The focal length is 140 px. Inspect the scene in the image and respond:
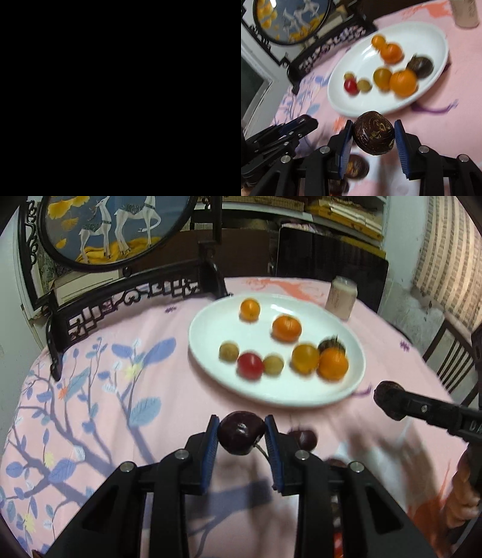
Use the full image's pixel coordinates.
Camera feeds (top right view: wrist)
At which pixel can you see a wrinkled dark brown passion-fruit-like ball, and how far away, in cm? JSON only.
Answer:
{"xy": [374, 135], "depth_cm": 10.9}

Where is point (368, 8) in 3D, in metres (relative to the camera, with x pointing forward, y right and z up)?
(0.957, 0.046, 0.737)

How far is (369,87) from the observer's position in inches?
9.79

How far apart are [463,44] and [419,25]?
0.109 metres

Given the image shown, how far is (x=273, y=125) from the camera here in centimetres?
20.8

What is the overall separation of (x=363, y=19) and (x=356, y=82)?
242 millimetres

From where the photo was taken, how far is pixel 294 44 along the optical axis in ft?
1.391

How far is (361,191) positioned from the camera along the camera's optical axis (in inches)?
6.07

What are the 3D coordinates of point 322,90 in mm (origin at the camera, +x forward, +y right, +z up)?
(364, -106, 20)

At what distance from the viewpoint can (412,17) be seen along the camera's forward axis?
35.9cm

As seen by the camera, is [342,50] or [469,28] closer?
[469,28]

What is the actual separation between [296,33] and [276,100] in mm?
1018

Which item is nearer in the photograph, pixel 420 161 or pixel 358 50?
pixel 420 161

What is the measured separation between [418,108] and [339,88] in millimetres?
175

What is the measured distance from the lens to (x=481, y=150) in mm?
98

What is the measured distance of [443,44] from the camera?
181 millimetres

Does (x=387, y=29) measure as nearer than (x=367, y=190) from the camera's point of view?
No

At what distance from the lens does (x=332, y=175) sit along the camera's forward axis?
68mm
